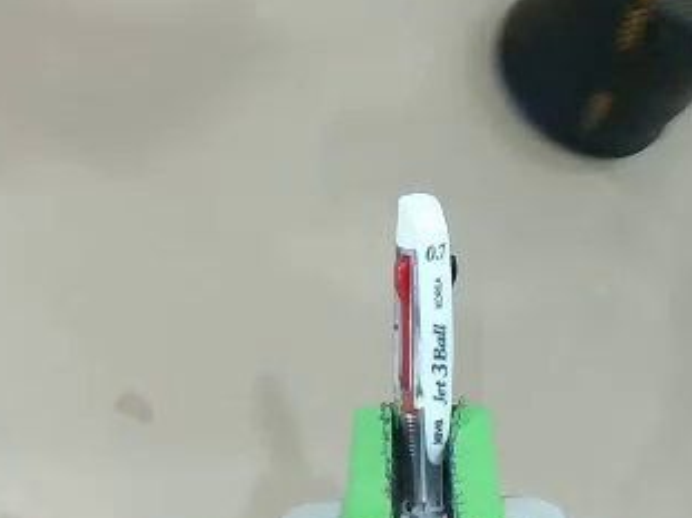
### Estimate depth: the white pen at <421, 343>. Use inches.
Looks like 5.1 inches.

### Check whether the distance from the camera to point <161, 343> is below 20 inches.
Yes.

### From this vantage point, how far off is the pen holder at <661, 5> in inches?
It's roughly 8.4 inches from the lens.

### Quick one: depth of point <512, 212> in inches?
About 11.4 inches.

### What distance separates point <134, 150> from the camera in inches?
11.0 inches.

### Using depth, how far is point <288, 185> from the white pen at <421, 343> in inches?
It comes to 6.3 inches.

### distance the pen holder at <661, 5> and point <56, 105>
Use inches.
Roughly 8.2 inches in a straight line.

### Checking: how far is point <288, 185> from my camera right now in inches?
Roughly 11.1 inches.

